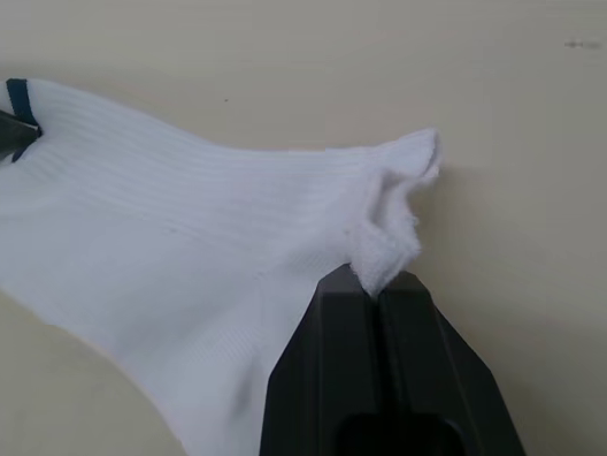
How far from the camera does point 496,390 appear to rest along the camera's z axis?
2.40 inches

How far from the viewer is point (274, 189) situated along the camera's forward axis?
5.05 inches

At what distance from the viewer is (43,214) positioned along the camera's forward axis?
0.164 metres

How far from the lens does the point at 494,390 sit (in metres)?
0.061

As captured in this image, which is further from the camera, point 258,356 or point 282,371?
point 258,356

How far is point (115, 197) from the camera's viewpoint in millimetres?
157

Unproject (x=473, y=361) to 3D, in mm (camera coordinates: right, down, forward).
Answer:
(24, 19, 64)

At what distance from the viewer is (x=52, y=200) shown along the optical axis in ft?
0.545

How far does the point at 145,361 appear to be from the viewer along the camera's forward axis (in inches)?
4.37

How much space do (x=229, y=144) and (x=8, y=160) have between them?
90 millimetres

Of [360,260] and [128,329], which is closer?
[360,260]

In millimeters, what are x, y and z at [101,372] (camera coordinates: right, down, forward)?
(-52, 37, 119)

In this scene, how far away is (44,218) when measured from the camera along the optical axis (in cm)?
16.3

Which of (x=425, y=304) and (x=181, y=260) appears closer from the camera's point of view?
(x=425, y=304)

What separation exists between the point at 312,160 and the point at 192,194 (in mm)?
42

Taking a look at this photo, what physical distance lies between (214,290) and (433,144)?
67 millimetres

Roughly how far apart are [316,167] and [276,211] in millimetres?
16

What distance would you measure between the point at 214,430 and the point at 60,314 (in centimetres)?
6.5

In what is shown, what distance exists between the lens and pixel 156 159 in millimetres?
161

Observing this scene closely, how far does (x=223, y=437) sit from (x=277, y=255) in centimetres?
4.4

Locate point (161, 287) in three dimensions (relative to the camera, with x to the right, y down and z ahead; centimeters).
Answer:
(-3.8, 1.6, 12.2)
